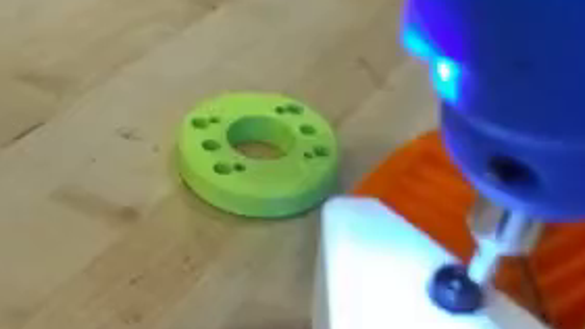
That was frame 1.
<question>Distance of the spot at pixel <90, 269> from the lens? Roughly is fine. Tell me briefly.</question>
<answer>About 36 cm from the camera.</answer>
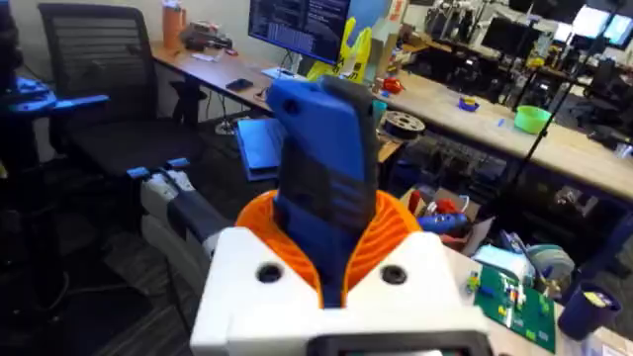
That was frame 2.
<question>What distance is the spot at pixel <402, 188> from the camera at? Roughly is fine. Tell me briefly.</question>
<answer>Roughly 269 cm from the viewpoint.</answer>
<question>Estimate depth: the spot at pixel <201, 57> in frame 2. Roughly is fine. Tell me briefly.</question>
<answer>Looks like 209 cm.</answer>
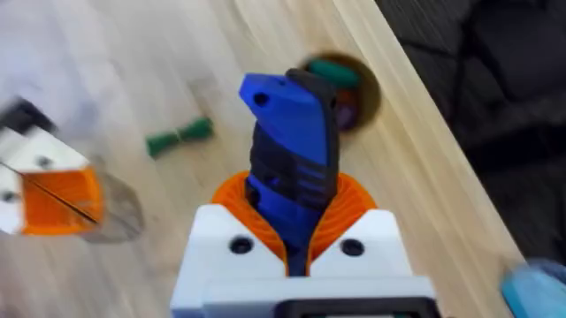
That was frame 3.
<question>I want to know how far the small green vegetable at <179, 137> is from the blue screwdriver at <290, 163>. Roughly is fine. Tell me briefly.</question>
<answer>It comes to 35 cm.</answer>
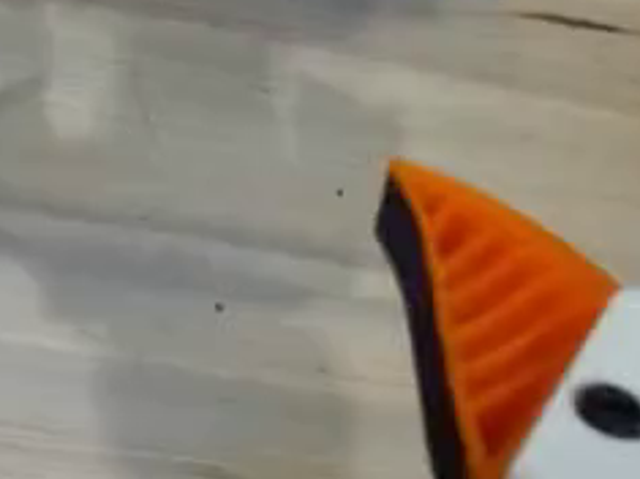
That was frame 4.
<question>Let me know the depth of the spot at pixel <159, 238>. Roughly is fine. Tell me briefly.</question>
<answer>The spot at pixel <159, 238> sits about 43 cm away.</answer>
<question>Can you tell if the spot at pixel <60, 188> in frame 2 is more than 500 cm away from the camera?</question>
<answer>no</answer>
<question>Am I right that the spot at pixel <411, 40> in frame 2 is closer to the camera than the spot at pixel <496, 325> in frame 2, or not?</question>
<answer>no</answer>
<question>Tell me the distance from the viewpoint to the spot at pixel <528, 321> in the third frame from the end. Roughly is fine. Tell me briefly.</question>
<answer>The depth is 74 cm.</answer>
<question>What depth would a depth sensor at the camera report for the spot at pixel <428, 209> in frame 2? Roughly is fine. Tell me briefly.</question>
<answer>Roughly 117 cm from the viewpoint.</answer>
